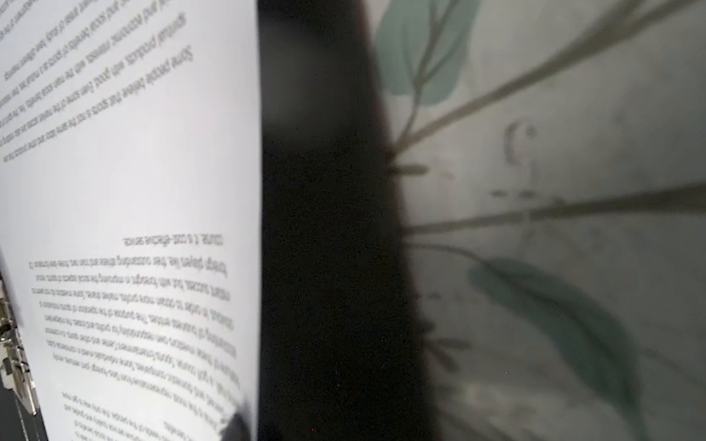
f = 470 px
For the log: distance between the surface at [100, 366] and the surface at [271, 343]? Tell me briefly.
A string stretched from the surface at [100, 366] to the surface at [271, 343] would measure 4 inches.
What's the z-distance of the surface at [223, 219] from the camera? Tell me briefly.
In camera coordinates, the surface at [223, 219] has a depth of 4 inches.
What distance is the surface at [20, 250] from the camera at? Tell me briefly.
The distance from the camera to the surface at [20, 250] is 7 inches.
